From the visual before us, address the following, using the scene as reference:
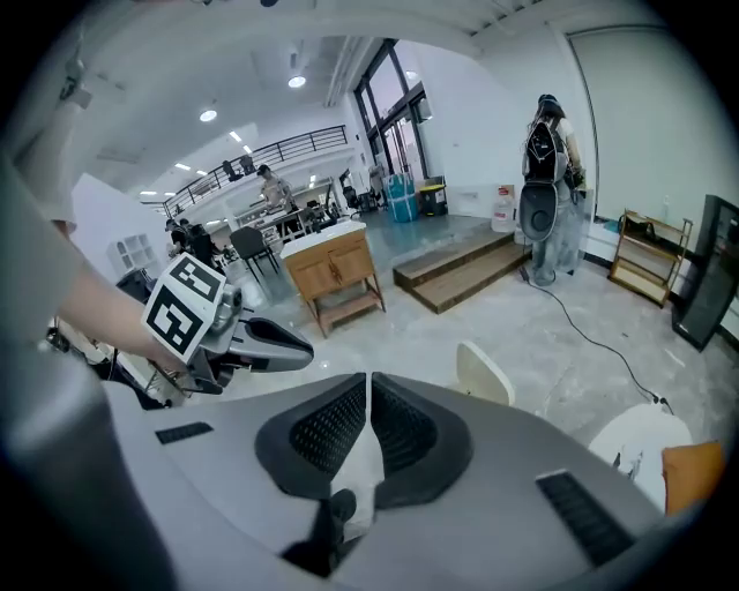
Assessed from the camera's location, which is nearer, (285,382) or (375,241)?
(285,382)

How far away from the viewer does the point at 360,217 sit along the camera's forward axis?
4.945 meters

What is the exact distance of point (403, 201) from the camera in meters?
2.833

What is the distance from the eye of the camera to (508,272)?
1.463m

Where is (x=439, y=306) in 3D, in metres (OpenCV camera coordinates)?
(0.503, 0.114, 1.269)

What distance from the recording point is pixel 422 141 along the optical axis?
117.81 inches

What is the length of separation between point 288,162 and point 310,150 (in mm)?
901

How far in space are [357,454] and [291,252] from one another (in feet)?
3.898

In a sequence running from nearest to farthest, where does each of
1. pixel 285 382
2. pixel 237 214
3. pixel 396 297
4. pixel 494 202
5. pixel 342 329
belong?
pixel 285 382
pixel 342 329
pixel 396 297
pixel 494 202
pixel 237 214

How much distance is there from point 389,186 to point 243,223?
606.1 cm

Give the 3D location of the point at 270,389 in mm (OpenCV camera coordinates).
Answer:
(-736, 710, 1060)

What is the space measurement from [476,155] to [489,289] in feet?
6.792

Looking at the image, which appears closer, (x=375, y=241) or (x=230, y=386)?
(x=230, y=386)

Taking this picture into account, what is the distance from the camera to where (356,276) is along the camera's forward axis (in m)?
1.261

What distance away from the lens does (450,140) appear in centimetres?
212.2

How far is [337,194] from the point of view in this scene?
663.6 cm

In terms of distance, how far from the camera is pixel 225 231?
6.723 metres
